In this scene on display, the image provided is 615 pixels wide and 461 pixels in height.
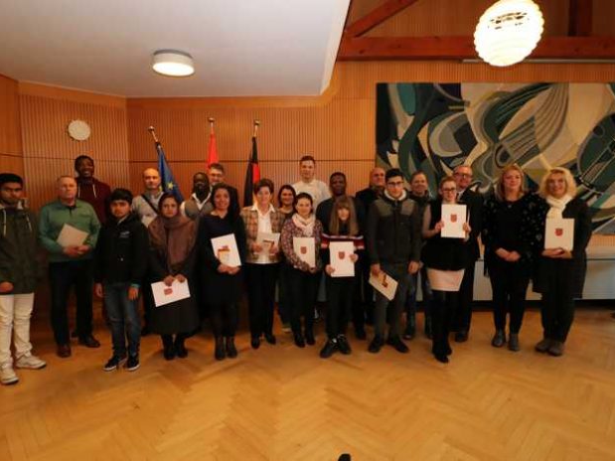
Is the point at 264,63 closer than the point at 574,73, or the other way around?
the point at 264,63

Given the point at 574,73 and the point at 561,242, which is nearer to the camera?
the point at 561,242

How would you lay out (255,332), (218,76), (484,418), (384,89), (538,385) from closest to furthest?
(484,418)
(538,385)
(255,332)
(218,76)
(384,89)

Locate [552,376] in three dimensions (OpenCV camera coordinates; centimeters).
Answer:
(205, 122, 299)

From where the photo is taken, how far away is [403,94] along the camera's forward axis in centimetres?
490

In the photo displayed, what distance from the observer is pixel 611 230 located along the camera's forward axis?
510 centimetres

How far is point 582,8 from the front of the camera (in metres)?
4.83

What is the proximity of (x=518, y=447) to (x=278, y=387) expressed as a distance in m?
1.61

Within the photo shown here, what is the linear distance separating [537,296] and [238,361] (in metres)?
3.98

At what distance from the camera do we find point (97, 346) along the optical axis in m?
3.45

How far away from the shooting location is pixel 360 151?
501 centimetres

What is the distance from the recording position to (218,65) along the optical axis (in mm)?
3657

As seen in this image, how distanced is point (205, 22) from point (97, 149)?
2975 millimetres

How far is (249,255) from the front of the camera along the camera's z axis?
3.32 metres

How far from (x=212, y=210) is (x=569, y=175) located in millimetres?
3339

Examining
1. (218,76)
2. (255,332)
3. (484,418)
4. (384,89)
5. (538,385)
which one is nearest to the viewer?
(484,418)

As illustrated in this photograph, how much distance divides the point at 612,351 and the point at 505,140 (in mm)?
2841

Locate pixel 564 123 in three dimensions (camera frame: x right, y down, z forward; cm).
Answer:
(354, -147, 495)

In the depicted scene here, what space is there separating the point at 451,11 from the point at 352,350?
480cm

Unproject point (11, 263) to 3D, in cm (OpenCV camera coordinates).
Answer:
(-240, 27, 275)

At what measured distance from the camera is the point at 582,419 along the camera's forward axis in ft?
7.93

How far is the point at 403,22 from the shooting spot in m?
4.99

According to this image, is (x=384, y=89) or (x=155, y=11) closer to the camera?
(x=155, y=11)
